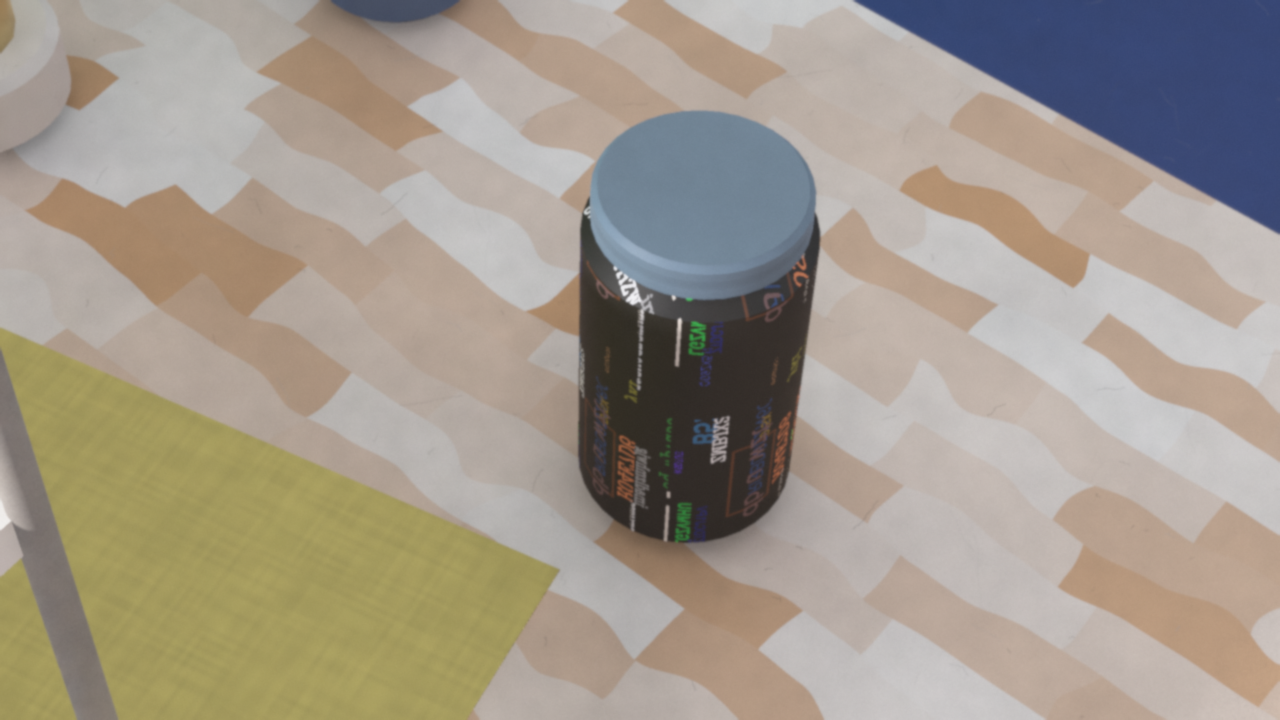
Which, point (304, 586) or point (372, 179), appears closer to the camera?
point (304, 586)

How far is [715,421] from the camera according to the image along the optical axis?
67.8cm

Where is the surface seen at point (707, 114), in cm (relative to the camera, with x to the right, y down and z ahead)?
(2.1, -7.5, 66.6)

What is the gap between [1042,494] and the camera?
75.3 centimetres

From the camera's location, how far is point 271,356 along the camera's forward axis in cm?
78.3

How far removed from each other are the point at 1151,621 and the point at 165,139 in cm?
41.7

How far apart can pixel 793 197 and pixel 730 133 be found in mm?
32

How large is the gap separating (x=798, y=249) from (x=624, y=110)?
241 millimetres

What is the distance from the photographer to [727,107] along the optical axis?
87.0 cm

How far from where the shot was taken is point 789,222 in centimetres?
63.9

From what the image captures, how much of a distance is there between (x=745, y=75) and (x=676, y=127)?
226mm

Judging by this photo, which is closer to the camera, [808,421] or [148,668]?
[148,668]

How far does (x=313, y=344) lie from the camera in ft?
2.581

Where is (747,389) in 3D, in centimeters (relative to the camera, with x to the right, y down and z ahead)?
(3.3, 0.9, 67.0)

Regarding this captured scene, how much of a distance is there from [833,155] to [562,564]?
0.220 meters

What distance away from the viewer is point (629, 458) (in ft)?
2.303

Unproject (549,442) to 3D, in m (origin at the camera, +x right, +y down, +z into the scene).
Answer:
(-0.032, 0.029, 0.762)

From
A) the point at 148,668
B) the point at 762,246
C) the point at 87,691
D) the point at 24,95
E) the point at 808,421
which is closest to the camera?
the point at 87,691

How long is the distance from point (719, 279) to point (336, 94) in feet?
0.955

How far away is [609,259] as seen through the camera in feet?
2.115

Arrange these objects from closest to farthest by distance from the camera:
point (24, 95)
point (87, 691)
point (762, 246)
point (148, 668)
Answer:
point (87, 691) < point (762, 246) < point (148, 668) < point (24, 95)

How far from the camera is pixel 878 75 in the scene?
88.4 cm

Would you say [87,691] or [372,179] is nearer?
[87,691]
